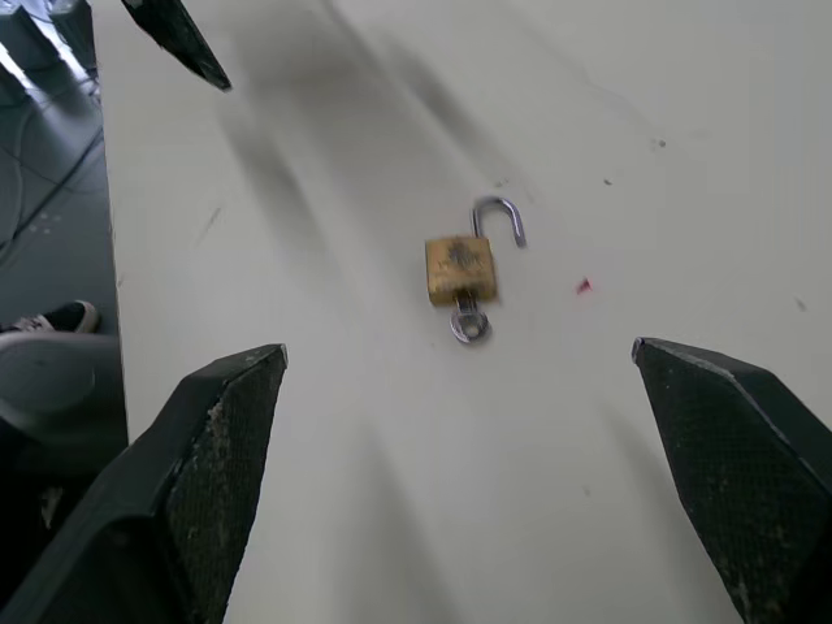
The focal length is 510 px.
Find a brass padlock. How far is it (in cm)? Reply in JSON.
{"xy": [460, 260], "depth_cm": 18.1}
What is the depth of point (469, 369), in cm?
17.1
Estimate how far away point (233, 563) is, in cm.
7.5
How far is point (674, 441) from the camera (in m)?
0.088
